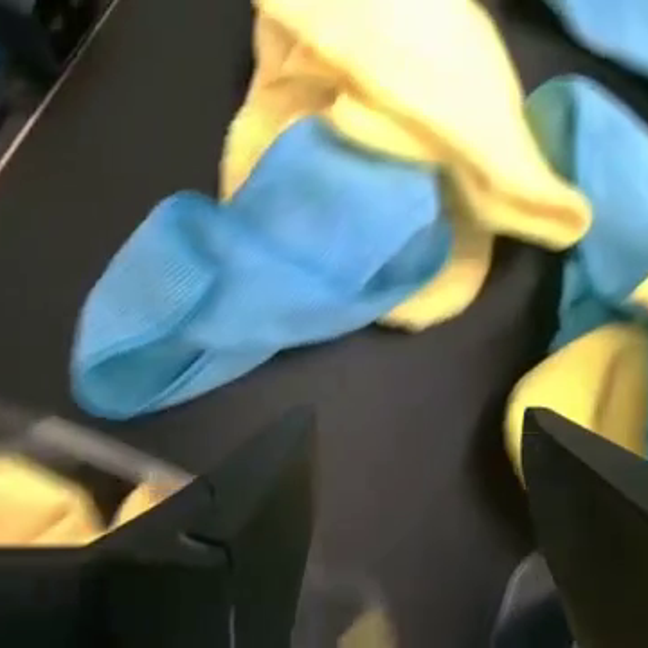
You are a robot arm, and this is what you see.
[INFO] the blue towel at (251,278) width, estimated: 7.3 cm
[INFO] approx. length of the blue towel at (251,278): 17.2 cm
